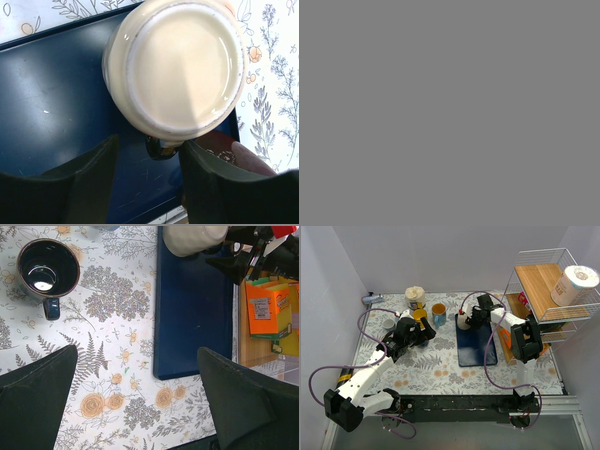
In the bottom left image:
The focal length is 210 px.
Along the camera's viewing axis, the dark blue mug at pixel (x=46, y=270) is 28.2 centimetres out.
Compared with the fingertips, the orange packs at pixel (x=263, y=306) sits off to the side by 29.2 centimetres to the right.
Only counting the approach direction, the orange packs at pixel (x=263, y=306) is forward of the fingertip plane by 26.0 centimetres.
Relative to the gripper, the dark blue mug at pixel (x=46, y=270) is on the left.
